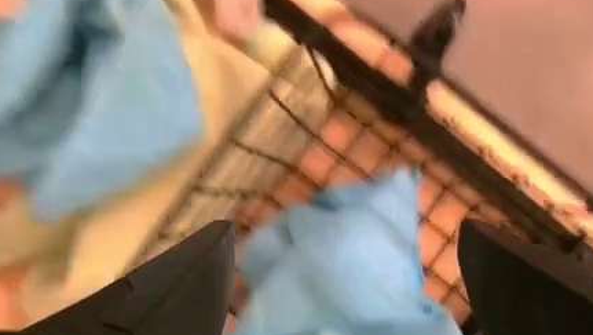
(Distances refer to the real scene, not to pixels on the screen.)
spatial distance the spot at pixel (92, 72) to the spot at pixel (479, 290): 21.7 centimeters
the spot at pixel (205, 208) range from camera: 27.0 centimeters
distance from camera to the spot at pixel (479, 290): 9.4 centimeters
